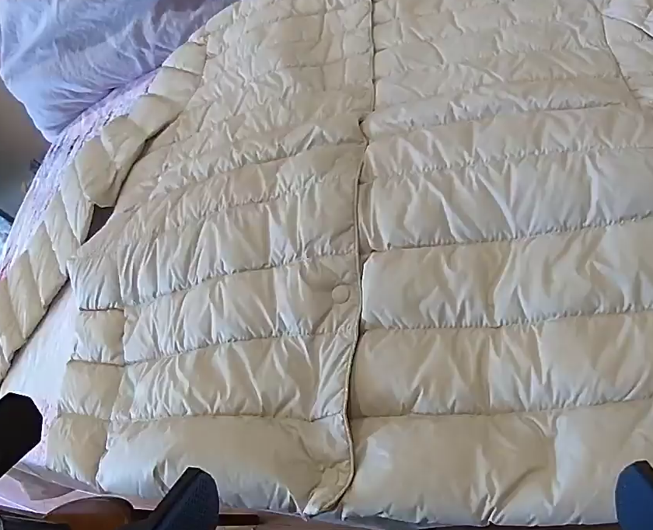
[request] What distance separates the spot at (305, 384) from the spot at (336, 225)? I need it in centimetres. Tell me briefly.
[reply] Around 9.7 cm.
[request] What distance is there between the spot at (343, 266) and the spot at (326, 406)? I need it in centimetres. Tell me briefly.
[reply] roughly 8.3 cm
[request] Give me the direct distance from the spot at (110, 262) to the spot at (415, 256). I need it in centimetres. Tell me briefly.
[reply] 25.8 cm or so.
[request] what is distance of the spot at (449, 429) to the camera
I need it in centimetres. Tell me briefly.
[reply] About 22.2 cm.
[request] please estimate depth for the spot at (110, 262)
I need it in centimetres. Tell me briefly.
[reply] Depth: 37.7 cm.
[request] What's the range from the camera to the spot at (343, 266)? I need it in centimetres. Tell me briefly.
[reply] Depth: 28.7 cm.
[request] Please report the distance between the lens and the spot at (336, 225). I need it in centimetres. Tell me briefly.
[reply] 29.3 cm from the camera.
